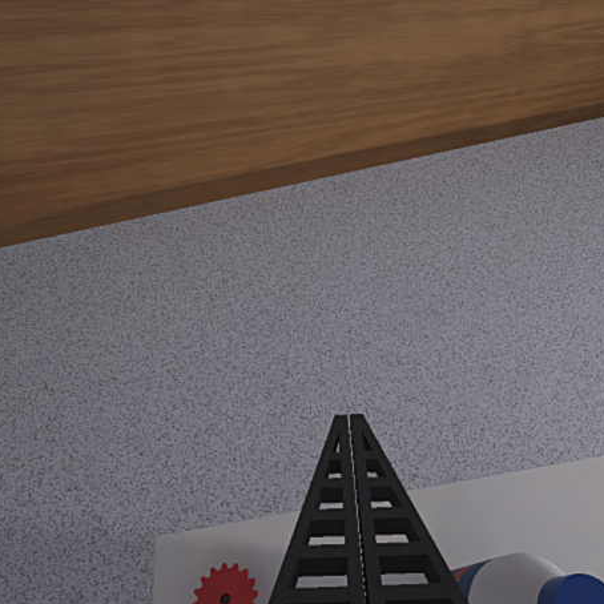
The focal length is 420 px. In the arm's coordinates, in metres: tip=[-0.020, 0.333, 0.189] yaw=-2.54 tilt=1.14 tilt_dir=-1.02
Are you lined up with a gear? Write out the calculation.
Gear: at (213, 595)
Where the gripper would land if it went straight down: (305, 514)
Error right in the image: about -0.053 m
Error up in the image: about -0.045 m
Image right, in the arm's axes = (cos(yaw), sin(yaw)) = (cos(-2.54), sin(-2.54)) = (-0.824, -0.566)
Image up, in the arm's axes = (-sin(yaw), cos(yaw)) = (0.566, -0.824)
Move = error right * image right + error up * image up = -0.053 * (-0.824, -0.566) + (-0.045) * (0.566, -0.824) = (0.018, 0.067) m
Goal = tip + move = (-0.020, 0.333) + (0.018, 0.067) = (-0.002, 0.400) m
Distance to move = sqrt(0.018^2 + 0.067^2) = 0.069 m
Lined up (within 0.02 m)? 0.069 >= 0.02, so no
